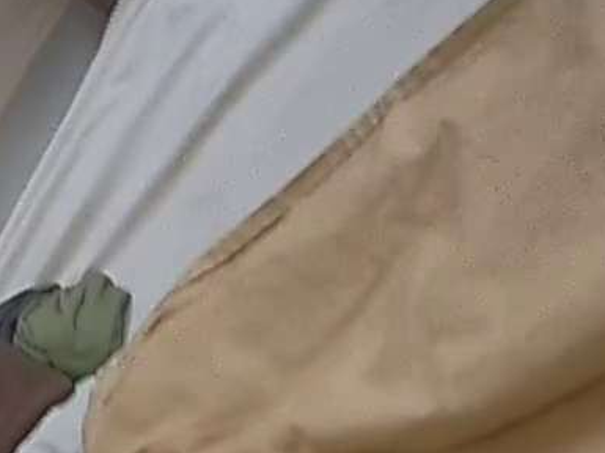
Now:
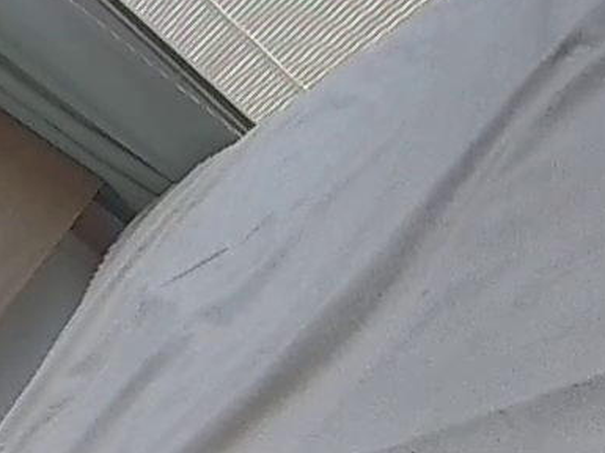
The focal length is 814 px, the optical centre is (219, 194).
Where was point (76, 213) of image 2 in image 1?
out of view
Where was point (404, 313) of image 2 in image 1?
out of view
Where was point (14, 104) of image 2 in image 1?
out of view
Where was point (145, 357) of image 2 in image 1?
[190, 36]
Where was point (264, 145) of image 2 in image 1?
out of view
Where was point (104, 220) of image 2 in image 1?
out of view
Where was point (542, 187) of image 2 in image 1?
out of view
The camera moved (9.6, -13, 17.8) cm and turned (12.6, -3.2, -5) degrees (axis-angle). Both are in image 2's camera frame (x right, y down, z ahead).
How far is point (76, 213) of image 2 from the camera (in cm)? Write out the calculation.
In image 1: out of view, so can't triangulate
Estimated depth ≈ 134.9 cm
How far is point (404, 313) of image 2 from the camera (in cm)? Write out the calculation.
In image 1: out of view, so can't triangulate
Estimated depth ≈ 43.8 cm
